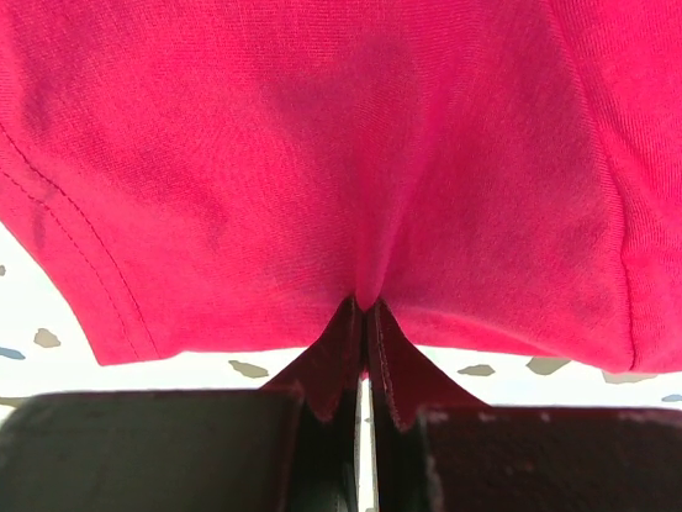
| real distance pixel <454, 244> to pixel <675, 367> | 9.3 centimeters |
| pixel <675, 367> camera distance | 15.3 centimeters |
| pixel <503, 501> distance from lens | 2.9 centimeters |
